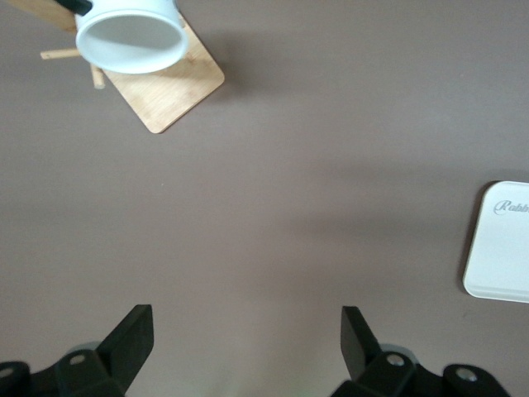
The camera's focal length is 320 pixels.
the cup alignment move from the gripper's centerline ... 12.6 centimetres left, 20.8 centimetres up.
jaw tips to the cup forward along the tool axis ... 16.1 centimetres.
